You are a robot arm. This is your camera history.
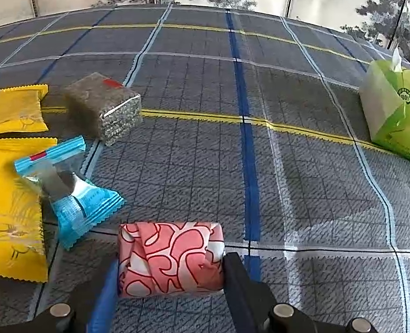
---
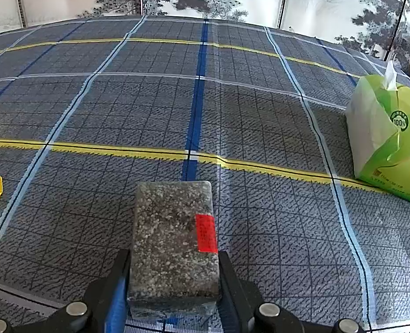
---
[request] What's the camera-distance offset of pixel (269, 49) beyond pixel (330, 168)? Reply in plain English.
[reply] Depth difference is 16.0cm.
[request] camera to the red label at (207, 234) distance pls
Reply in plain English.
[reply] The camera is 10.5cm from the red label at (207, 234).
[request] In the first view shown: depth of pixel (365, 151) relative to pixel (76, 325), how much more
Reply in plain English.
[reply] It's 14.6cm deeper.
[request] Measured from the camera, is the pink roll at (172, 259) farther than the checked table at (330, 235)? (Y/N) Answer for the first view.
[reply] N
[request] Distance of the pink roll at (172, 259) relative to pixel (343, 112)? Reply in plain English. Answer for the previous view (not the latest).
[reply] Just about 22.6cm.
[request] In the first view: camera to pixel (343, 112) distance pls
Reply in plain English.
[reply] It's about 24.2cm away.
